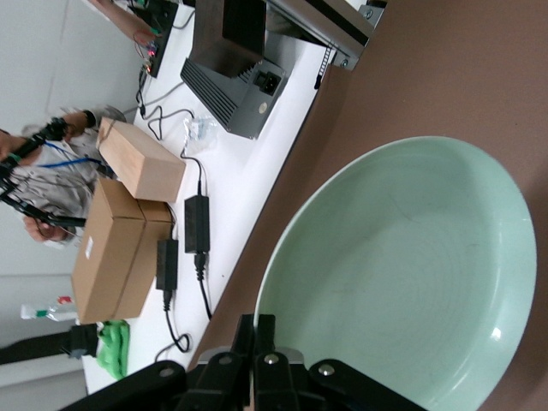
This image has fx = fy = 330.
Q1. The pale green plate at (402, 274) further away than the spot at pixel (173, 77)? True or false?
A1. false

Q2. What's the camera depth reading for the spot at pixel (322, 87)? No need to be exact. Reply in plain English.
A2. It's 435 mm away.

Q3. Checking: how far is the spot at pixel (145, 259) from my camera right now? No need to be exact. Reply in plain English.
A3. It's roughly 726 mm from the lens.

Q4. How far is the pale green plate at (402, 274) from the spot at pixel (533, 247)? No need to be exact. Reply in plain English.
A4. 72 mm or so.

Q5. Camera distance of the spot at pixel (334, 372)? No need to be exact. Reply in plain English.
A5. The depth is 107 mm.

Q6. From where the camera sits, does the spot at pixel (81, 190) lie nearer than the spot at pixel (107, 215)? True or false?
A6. false

